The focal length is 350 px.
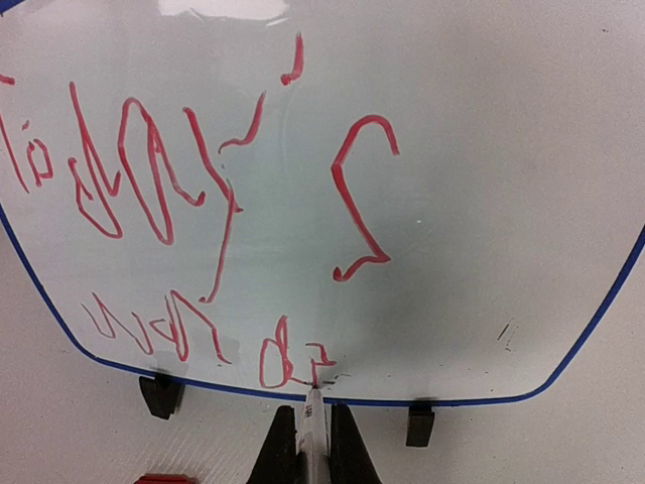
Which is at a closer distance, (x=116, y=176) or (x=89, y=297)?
(x=116, y=176)

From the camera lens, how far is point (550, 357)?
144mm

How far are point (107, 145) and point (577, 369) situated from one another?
301 mm

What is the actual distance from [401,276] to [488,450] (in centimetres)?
14.6

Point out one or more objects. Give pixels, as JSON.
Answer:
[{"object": "white marker", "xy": [314, 410]}]

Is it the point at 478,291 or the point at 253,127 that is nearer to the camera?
the point at 253,127

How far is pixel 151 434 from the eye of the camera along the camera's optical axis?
0.617 feet

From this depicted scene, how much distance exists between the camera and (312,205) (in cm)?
10.9

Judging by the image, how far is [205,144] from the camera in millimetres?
100

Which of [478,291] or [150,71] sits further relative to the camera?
[478,291]

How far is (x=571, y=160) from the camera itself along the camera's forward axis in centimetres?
8.7

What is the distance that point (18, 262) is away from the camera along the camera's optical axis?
10.59 inches

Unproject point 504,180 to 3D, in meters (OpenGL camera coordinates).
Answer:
(0.059, 0.020, -0.095)

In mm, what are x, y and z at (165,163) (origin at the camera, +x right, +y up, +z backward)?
(-49, 27, -105)

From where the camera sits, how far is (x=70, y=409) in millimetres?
195

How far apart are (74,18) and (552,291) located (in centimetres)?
20.0

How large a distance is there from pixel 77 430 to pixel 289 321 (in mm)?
196

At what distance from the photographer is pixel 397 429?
18.5cm
